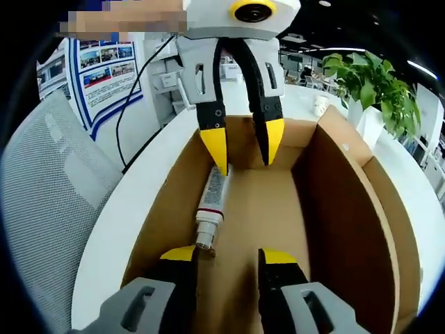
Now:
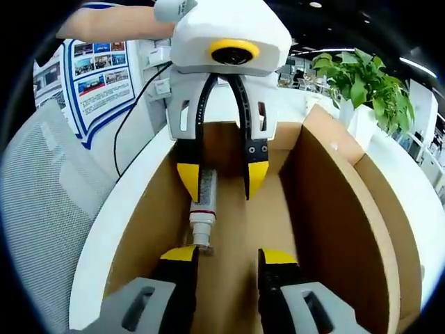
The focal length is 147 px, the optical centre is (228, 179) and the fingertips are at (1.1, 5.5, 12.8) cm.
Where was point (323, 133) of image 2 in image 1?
[336, 133]
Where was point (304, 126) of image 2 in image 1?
[319, 125]
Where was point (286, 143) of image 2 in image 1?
[299, 141]
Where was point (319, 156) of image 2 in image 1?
[333, 156]
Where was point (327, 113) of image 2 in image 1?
[339, 113]
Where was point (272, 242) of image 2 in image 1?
[280, 243]
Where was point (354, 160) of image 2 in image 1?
[362, 161]
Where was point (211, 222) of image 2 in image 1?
[216, 222]
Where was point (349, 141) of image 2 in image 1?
[359, 142]
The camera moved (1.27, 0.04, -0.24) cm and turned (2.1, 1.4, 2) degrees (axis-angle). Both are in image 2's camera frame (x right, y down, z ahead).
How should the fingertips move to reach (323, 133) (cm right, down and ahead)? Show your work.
Same point in image 1: (336, 133)
Lens distortion: too large to triangulate
Estimated depth ≈ 17.7 cm
Right of the camera ≈ 14.1 cm
Down from the camera ≈ -6.9 cm
From the fingertips = (right, down, depth) - fingertips = (14.1, -6.9, 17.7) - (1.1, 5.5, 12.8) = (13.0, -12.4, 4.9) cm
Would the fingertips close on that exact spot? no
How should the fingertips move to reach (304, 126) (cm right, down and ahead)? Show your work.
Same point in image 1: (319, 125)
Lens distortion: too large to triangulate
Estimated depth ≈ 16.4 cm
Right of the camera ≈ 9.9 cm
Down from the camera ≈ -7.0 cm
From the fingertips = (right, down, depth) - fingertips = (9.9, -7.0, 16.4) - (1.1, 5.5, 12.8) = (8.8, -12.5, 3.6) cm
Would the fingertips close on that exact spot? no
